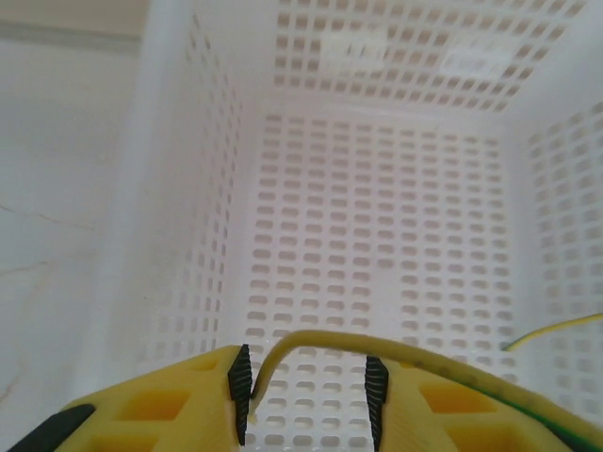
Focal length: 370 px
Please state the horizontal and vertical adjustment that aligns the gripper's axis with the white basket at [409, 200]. right 69 mm / down 20 mm
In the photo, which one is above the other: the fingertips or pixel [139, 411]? the fingertips
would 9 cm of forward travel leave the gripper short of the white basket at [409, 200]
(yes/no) yes
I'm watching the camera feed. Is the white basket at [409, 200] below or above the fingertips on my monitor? above
